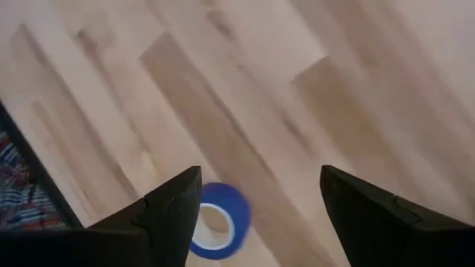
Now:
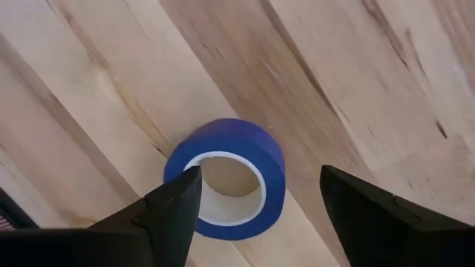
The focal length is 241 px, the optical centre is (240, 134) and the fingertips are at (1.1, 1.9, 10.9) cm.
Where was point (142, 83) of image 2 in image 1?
[168, 160]
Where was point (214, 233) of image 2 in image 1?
[203, 254]
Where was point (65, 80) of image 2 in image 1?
[126, 157]
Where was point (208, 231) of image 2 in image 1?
[200, 252]
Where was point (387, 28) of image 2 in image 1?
[298, 134]
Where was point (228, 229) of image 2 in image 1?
[212, 254]
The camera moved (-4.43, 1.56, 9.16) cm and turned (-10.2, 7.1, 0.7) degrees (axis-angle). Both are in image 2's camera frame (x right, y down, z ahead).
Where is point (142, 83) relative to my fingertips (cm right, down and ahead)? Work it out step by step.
Match in image 1: (168, 160)
Lens distortion: small
With the camera's turn undone = (168, 160) rotated by (10.2, -7.1, -0.7) degrees = (134, 118)
Parallax in y = 118 - 83 = 35 px
Pixels from centre = 118 - 134 = -16 px
Depth = (focal length * move down - pixels from centre * move ahead) / parallax = (241 * 1.56 - (-16) * 9.16) / 35 = (375.96 - (-146.56)) / 35 = 522.52 / 35 = 14.9 cm
Right of the camera = (x - centre x) * depth / focal length = (142 - 240) * 14.9 / 241 = -6.1 cm
Down from the camera = (y - centre y) * depth / focal length = (83 - 134) * 14.9 / 241 = -3.2 cm
From the fingertips = (right, down, depth) - fingertips = (-6.1, -3.2, 14.9) - (1.1, 1.9, 10.9) = (-7.2, -5.1, 4.0) cm
Would the fingertips close on that exact spot? no
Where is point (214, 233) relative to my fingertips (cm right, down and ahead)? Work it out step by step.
Match in image 1: (203, 254)
Lens distortion: small
With the camera's turn undone = (203, 254) rotated by (10.2, -7.1, -0.7) degrees = (176, 207)
Parallax in x = 176 - 214 = -38 px
Pixels from centre = 176 - 240 = -64 px
Depth = (focal length * move right - pixels from centre * move ahead) / parallax = (241 * (-4.43) - (-64) * 9.16) / (-38) = (-1067.63 - (-586.24)) / (-38) = -481.39 / (-38) = 12.7 cm
Right of the camera = (x - centre x) * depth / focal length = (214 - 240) * 12.7 / 241 = -1.4 cm
Down from the camera = (y - centre y) * depth / focal length = (233 - 134) * 12.7 / 241 = 5.2 cm
From the fingertips = (right, down, depth) - fingertips = (-1.4, 5.2, 12.7) - (1.1, 1.9, 10.9) = (-2.5, 3.3, 1.8) cm
Would the fingertips close on that exact spot? no
